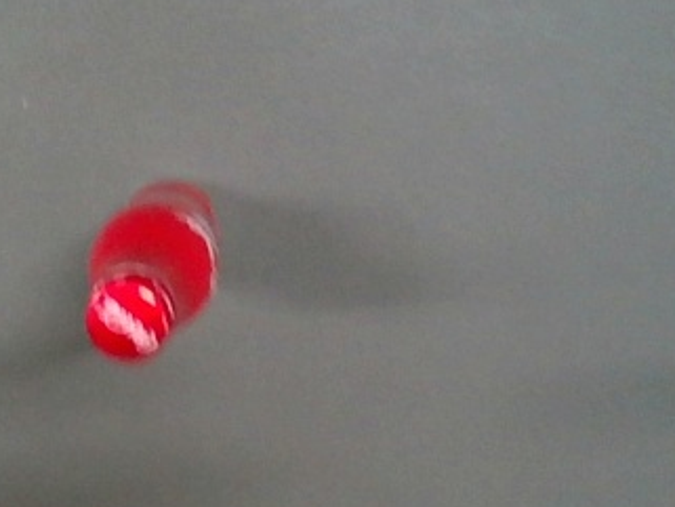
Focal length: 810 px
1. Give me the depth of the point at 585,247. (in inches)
That's 17.8 inches.
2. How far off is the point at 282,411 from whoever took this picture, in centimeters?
44.5 centimeters, roughly.
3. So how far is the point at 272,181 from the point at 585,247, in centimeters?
Around 16.9 centimeters.
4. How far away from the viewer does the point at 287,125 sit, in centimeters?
It's 41.7 centimeters away.
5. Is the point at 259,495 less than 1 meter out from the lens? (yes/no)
Yes.
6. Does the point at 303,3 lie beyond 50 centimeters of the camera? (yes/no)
No.
